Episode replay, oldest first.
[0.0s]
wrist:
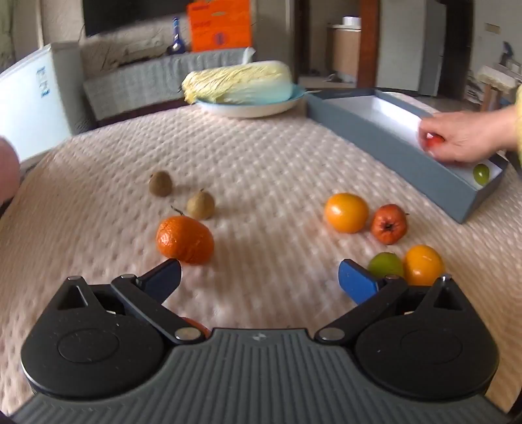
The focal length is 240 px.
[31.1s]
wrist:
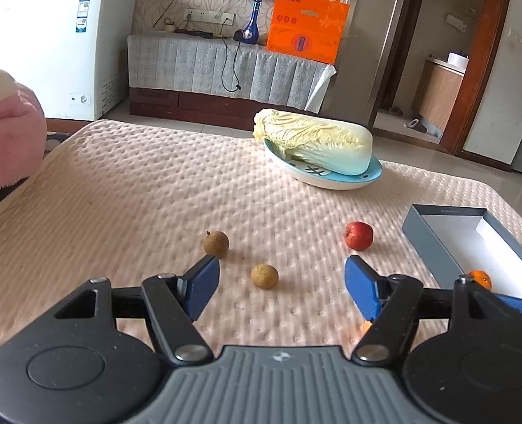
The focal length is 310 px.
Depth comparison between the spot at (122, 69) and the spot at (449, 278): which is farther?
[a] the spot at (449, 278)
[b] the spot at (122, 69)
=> [b]
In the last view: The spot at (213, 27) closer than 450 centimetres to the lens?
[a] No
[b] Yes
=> [b]
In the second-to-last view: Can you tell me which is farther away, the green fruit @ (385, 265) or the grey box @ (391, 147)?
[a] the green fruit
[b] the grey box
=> [b]
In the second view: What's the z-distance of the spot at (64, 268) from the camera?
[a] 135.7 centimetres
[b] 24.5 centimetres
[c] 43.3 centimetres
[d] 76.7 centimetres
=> [b]
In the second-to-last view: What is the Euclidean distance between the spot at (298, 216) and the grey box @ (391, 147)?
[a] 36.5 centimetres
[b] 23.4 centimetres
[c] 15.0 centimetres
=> [c]
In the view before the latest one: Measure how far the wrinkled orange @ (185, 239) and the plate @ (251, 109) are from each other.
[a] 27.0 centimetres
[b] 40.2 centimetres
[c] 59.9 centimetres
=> [a]
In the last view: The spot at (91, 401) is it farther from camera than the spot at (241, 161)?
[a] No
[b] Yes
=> [a]
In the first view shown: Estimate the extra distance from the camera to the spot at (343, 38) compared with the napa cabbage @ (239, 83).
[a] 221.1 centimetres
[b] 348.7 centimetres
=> [a]
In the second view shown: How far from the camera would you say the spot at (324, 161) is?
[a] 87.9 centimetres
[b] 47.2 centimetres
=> [b]
